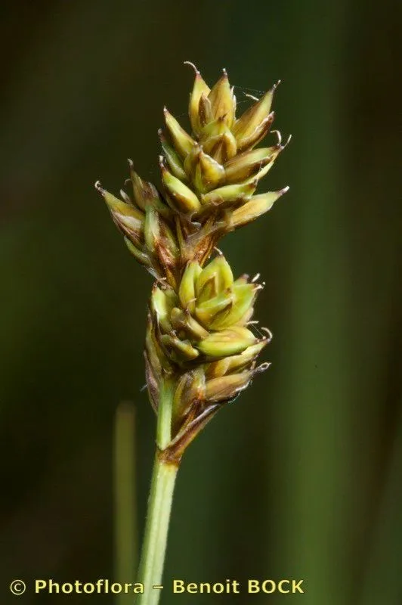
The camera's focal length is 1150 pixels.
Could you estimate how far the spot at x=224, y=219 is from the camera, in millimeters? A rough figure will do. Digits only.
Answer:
55
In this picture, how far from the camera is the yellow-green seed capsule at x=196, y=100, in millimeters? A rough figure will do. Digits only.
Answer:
56
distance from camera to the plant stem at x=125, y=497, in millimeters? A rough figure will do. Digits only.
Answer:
62
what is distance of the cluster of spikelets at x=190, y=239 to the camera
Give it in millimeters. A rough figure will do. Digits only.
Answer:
55
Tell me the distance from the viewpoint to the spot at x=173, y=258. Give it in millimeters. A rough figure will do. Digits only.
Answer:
55
